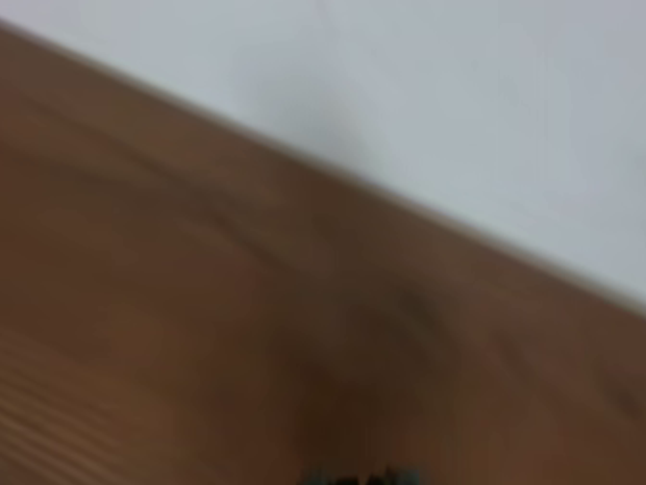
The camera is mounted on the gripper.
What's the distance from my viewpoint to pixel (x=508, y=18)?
17.4 in
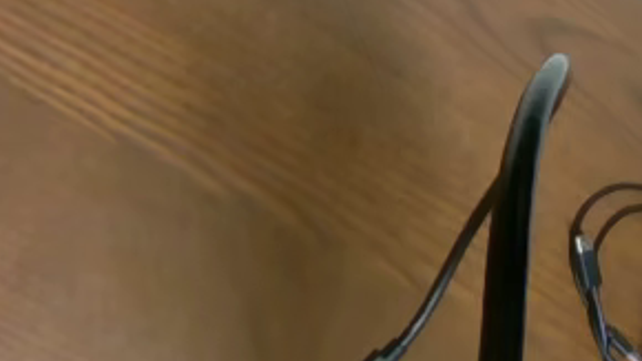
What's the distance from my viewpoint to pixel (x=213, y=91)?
19.9 in
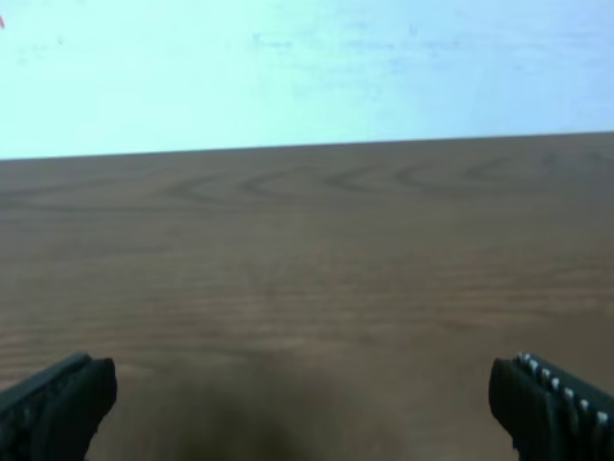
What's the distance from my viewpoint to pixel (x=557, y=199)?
21.2 in
